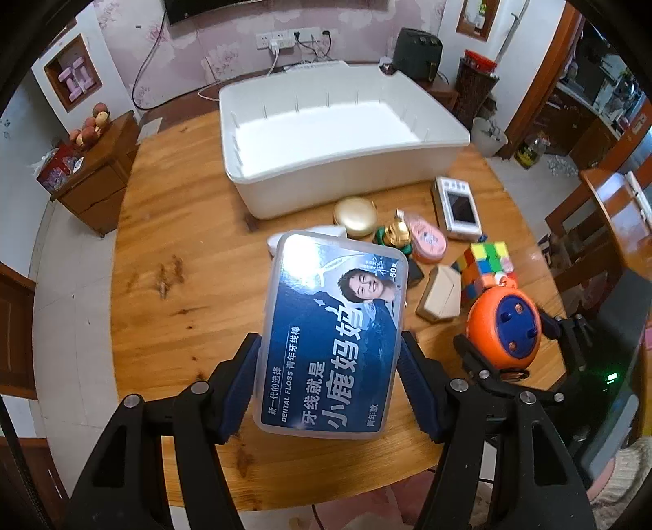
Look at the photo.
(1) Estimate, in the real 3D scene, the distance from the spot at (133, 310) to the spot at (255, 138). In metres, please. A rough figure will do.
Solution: Straight line: 0.31 m.
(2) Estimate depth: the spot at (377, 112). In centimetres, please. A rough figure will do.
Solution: That's 39 cm.
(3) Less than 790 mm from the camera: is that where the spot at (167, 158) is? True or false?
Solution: True
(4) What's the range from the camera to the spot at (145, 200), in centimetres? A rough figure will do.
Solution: It's about 31 cm away.
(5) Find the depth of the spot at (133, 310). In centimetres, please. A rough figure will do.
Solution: Roughly 25 cm.
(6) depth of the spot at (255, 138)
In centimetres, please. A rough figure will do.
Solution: The spot at (255, 138) sits about 35 cm away.
